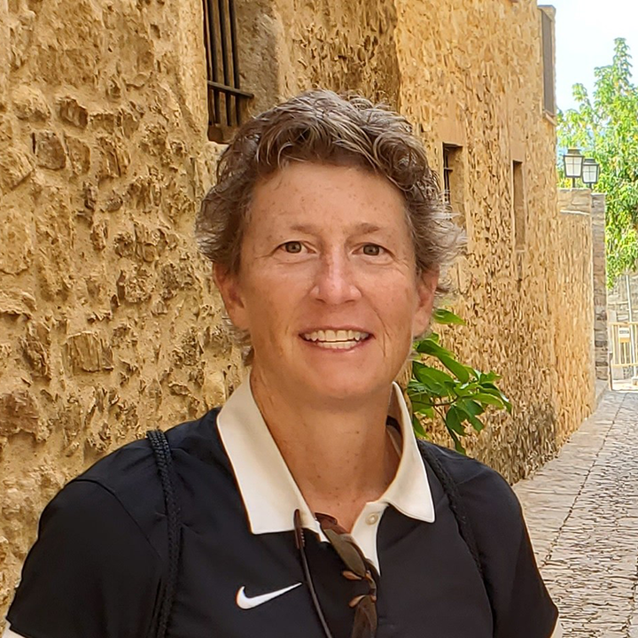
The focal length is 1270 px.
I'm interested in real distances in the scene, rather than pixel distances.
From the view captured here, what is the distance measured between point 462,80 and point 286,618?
26.9ft

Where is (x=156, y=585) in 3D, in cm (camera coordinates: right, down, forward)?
(-17, 28, 135)

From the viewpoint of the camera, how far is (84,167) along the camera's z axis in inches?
127

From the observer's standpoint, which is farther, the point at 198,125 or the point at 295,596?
the point at 198,125

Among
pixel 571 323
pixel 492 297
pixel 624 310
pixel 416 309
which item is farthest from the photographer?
pixel 624 310

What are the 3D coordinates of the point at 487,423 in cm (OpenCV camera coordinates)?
(130, 80, 977)

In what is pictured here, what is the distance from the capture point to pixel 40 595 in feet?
4.34

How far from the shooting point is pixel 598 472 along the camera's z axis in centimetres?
1092

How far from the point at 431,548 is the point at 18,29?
6.20 ft

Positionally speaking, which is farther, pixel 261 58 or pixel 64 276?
pixel 261 58

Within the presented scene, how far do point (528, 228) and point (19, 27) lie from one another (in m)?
9.30

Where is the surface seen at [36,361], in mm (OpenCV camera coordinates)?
(-652, 97, 2938)

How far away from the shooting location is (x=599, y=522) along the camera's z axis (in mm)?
8398

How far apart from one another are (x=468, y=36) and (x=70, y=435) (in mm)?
7039

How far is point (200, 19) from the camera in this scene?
398 centimetres

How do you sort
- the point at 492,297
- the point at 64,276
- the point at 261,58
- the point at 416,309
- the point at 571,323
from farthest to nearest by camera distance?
1. the point at 571,323
2. the point at 492,297
3. the point at 261,58
4. the point at 64,276
5. the point at 416,309

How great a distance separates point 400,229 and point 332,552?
16.1 inches

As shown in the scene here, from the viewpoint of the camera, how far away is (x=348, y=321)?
59.7 inches

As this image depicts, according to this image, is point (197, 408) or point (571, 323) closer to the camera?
point (197, 408)

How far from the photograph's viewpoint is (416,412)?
6.26m

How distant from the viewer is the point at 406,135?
157 cm

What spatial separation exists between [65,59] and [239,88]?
182cm

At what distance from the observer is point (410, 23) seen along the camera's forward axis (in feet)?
26.1
